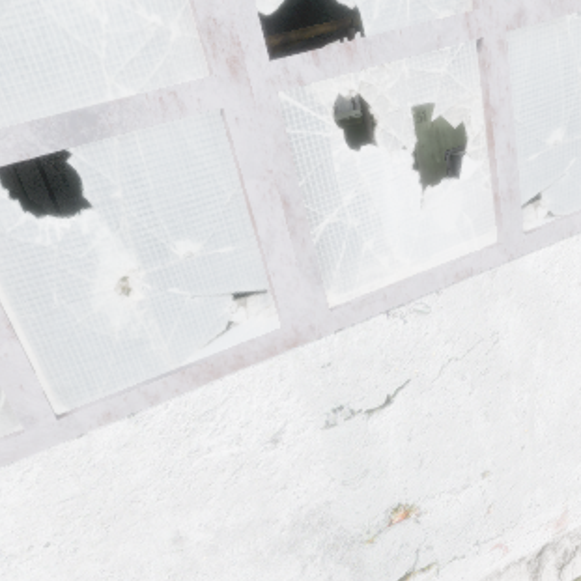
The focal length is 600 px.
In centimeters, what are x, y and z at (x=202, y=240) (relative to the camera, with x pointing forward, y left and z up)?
(1453, 204, 107)

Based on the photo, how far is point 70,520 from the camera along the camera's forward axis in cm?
275

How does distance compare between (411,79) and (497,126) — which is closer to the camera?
(497,126)

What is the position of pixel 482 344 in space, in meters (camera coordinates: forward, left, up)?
(3.53, -1.16, -0.34)

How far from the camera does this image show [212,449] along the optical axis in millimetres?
2969

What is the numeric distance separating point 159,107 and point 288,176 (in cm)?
64

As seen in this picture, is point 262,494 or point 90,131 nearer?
point 90,131

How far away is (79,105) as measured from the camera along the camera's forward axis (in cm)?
1937

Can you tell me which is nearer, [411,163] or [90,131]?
[90,131]

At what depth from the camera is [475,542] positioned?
12.6 ft

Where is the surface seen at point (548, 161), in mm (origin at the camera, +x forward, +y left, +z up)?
(13313, -5581, 2664)

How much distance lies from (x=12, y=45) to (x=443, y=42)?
18449mm

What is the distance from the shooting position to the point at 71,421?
2.72 meters

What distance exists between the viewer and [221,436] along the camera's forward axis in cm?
298

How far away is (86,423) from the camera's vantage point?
108 inches

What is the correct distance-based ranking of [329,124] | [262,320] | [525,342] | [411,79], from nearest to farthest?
1. [525,342]
2. [262,320]
3. [329,124]
4. [411,79]

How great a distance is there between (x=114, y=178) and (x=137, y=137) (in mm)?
1477

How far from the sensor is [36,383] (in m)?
2.64

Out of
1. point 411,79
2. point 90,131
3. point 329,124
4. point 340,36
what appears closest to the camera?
point 90,131

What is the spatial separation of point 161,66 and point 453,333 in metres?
6.52

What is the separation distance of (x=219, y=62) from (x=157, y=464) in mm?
1847

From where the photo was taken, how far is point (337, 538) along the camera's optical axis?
3.37 meters

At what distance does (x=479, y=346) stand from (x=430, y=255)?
32.3ft
